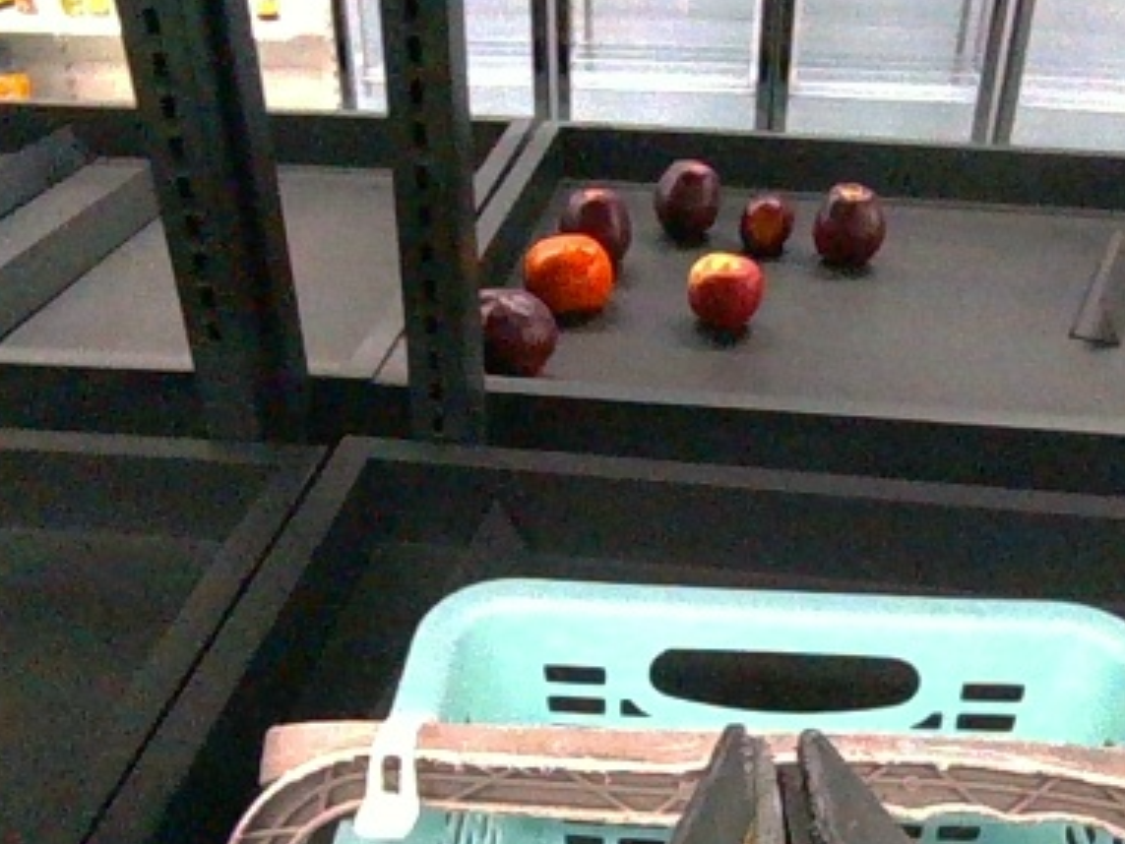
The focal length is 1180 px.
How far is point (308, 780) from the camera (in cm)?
23.7
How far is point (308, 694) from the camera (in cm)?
67.8
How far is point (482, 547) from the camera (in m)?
0.790
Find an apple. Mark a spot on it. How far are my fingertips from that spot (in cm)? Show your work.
Where the fingertips would meet: at (782, 727), depth ≈ 10.2 cm
Apple: at (727, 278), depth ≈ 114.0 cm
Ahead = object depth - fingertip depth = 114.0 - 10.2 = 103.8 cm
Right of the fingertips ≈ 5.2 cm
Down from the fingertips ≈ -24.5 cm
Distance = sqrt(ahead^2 + right^2 + down^2) = sqrt(103.8^2 + 5.2^2 + (-24.5)^2) = 106.8 cm
